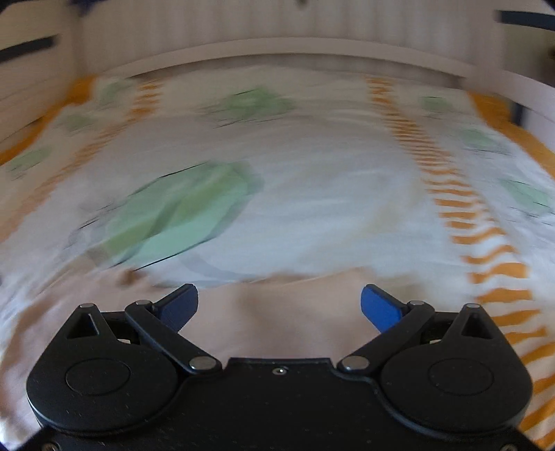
Query: Which is farther from the spot the photo was taken from, point 358,117 or point 290,62?
Result: point 290,62
Query: Give a pixel on the garment, and its distance along the optical axis in inches. (Use "null" if it's out of view.)
Result: 278,312, 8.0 in
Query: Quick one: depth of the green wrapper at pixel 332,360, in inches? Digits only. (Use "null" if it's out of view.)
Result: null
Query: Estimate how far from the lens point 465,77 is. (Unit: inches) Digits only.
Result: 30.7
